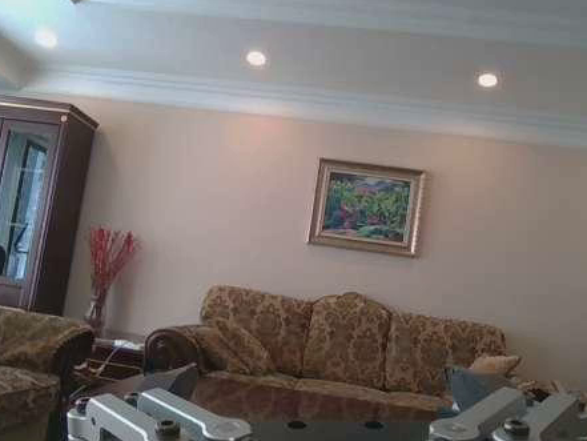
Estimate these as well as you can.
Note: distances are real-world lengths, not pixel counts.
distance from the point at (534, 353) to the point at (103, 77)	3.88 metres
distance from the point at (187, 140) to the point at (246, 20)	1.20 metres
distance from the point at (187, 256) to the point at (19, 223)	1.21 metres
